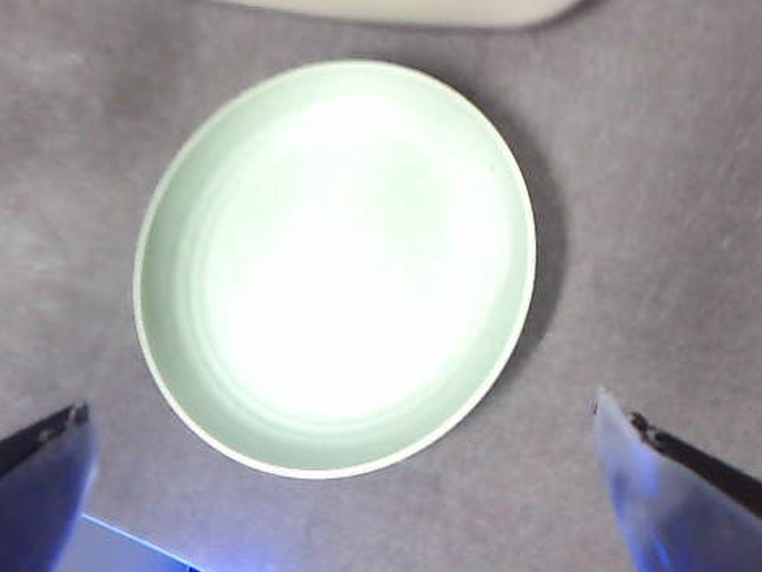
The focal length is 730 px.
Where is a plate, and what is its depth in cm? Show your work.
Location: (336, 256)
Opposite edges: (334, 62), (334, 475)
Size in pixels = 475 - 62 = 413 px
Physical size ≈ 19.6 cm
Depth = focal length · physical size / size in pixels = 730 · 19.6 / 413 = 34.6 cm
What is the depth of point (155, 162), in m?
0.41
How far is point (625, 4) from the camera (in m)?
0.34
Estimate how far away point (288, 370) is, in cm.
35.4
